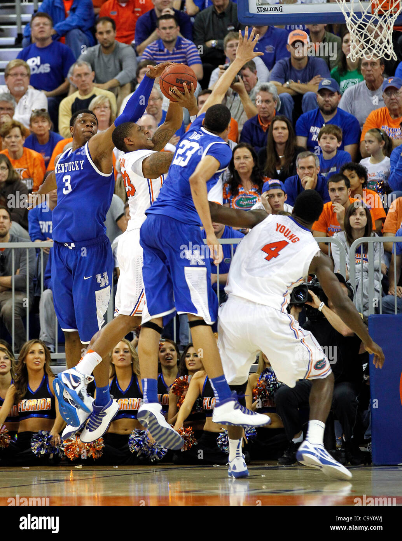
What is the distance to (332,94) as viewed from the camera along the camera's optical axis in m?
10.4

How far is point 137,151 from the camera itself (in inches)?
262

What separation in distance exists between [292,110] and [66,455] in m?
6.03

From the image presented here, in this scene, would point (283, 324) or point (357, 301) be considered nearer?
point (283, 324)

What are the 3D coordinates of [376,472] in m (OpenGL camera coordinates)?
(1.54, -1.77, -6.64)

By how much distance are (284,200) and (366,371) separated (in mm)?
2355

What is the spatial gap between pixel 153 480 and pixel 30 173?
6050mm

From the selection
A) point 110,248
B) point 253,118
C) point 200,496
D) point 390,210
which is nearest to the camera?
point 200,496

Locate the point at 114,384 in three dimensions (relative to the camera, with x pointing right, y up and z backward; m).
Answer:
(-1.00, -1.32, -8.77)

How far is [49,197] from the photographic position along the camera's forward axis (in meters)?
10.0

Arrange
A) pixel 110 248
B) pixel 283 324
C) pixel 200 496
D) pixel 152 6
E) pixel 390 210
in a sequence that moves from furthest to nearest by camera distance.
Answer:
pixel 152 6 → pixel 390 210 → pixel 110 248 → pixel 283 324 → pixel 200 496

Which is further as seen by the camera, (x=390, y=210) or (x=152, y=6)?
(x=152, y=6)

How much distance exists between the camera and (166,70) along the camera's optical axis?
6.57 meters

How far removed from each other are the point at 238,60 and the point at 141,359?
8.89 feet

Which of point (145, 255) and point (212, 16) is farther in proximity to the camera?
point (212, 16)

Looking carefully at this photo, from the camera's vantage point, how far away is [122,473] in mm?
7207

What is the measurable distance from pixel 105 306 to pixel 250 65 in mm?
5630

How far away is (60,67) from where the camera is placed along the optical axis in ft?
43.0

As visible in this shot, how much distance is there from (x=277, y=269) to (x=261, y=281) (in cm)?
16

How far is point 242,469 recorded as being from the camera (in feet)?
20.8

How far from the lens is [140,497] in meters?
4.99

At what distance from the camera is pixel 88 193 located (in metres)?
7.01

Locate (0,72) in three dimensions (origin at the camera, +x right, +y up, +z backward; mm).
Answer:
(-3854, 3802, -14508)
